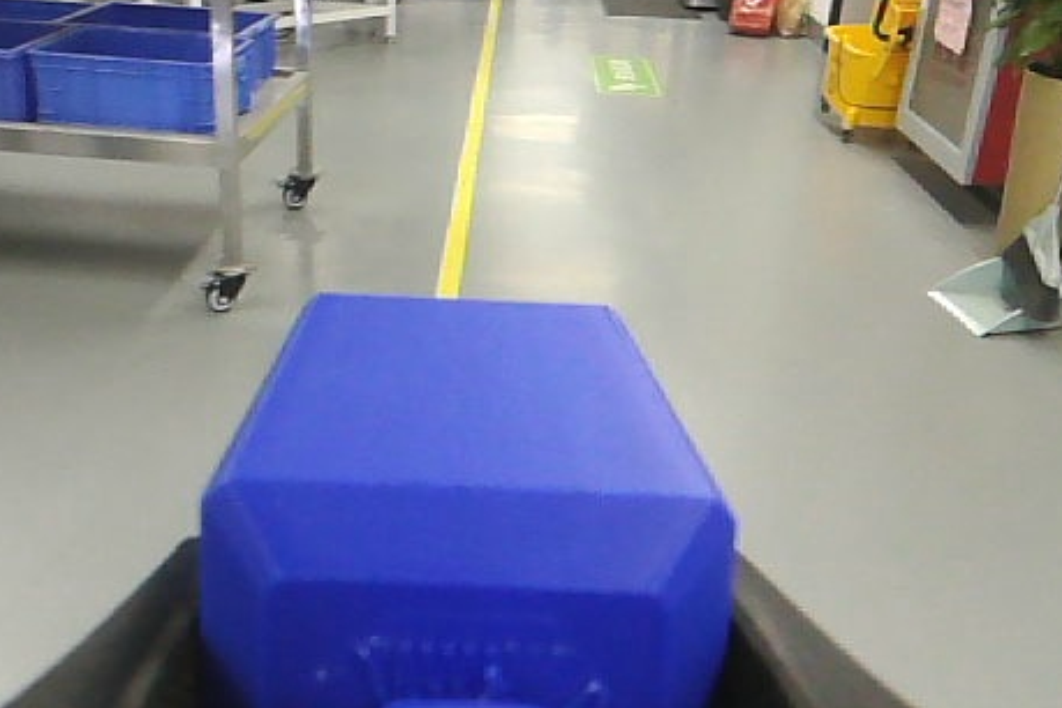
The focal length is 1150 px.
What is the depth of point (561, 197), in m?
3.420
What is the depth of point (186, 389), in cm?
224.4
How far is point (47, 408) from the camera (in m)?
2.157
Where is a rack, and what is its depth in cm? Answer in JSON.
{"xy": [107, 146], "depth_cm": 247.9}
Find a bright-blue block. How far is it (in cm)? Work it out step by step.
Position in the image: (461, 505)
Opposite edges: (204, 571), (732, 571)
Size in the image = 732 − 204 = 528 px
Physical size ≈ 4.6 cm
Depth = focal length × physical size ÷ size in the image = 1150 × 4.6 ÷ 528 = 10.0 cm
